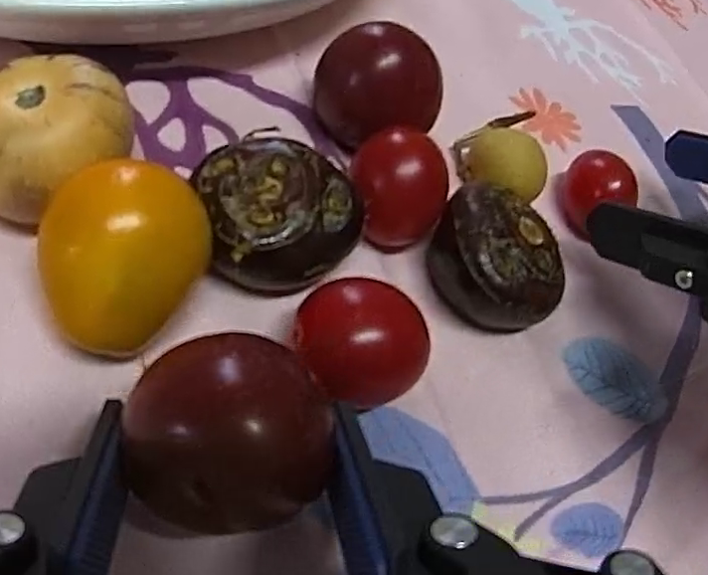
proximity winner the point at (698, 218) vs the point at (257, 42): The point at (257, 42).
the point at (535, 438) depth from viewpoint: 16.0 cm.
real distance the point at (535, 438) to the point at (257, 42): 15.8 cm.
